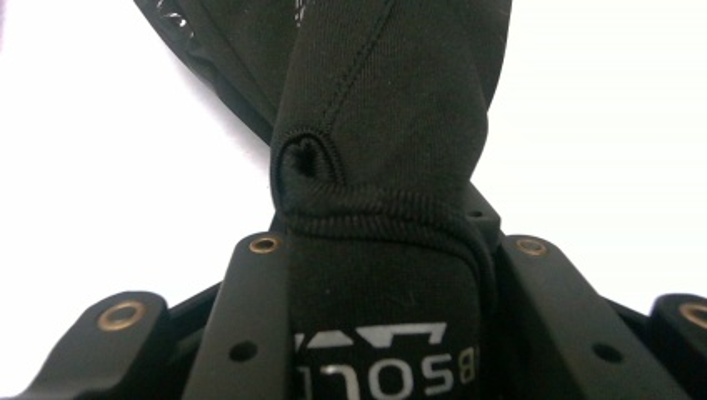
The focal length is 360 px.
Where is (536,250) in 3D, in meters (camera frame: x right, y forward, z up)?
(0.041, 0.081, -0.011)

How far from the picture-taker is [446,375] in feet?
0.200

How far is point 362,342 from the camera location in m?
0.060

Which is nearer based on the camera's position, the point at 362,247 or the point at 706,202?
the point at 362,247

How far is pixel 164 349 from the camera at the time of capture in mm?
63

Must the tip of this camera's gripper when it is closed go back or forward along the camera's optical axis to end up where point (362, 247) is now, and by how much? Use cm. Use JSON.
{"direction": "back", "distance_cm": 4.8}

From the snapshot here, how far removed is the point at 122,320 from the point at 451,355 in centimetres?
5.6

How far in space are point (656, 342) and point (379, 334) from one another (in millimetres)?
51

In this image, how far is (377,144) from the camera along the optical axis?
0.071m

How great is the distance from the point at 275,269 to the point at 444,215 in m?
0.035

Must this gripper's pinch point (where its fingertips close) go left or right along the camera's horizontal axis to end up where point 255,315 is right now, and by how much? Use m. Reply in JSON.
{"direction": "left", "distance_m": 0.026}

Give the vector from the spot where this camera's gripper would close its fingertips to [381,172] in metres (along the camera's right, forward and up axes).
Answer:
(-0.005, -0.042, 0.007)

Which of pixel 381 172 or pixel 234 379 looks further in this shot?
pixel 381 172

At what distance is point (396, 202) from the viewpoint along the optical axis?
65mm

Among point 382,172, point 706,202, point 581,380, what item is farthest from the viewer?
point 706,202

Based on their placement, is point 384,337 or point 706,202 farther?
point 706,202

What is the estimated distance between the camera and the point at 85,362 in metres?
0.053

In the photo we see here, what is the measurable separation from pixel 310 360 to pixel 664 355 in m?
0.062

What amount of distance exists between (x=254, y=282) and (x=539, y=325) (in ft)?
0.170

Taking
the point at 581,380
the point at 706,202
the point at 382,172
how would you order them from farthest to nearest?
the point at 706,202 → the point at 382,172 → the point at 581,380

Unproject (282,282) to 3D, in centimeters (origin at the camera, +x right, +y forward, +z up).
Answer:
(-1.4, 7.0, -1.6)

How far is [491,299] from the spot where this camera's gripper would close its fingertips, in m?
0.045

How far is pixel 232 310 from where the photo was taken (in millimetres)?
62

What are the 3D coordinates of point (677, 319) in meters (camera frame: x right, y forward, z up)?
(0.057, 0.063, -0.021)

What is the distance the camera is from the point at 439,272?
2.53 inches

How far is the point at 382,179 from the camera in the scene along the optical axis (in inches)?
2.73
